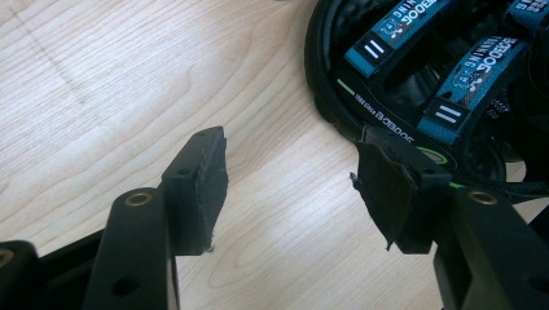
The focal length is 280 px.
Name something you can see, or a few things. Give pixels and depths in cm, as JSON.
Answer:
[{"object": "sandal", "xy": [403, 71], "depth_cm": 19.2}]

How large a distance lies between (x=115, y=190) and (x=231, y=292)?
0.103 meters

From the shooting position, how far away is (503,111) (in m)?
0.165

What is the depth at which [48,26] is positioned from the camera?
180mm

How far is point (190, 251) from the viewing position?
0.265 ft

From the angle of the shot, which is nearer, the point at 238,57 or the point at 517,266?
the point at 517,266

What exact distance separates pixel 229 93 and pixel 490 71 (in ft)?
0.491

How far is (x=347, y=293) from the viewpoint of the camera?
20.5 centimetres

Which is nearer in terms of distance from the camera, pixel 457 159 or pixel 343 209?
pixel 457 159

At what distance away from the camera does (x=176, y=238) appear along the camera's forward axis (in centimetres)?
7.9

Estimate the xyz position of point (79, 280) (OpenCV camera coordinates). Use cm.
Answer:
(-4.4, 2.9, 6.3)

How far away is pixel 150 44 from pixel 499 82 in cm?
20.4

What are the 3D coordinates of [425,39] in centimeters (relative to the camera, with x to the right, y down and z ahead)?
(9.9, -7.6, 18.3)

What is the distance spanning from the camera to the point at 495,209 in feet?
0.219

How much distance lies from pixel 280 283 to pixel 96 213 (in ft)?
0.429

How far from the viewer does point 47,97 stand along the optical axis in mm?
178

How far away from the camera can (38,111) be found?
0.176 m

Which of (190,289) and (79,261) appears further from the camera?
(190,289)
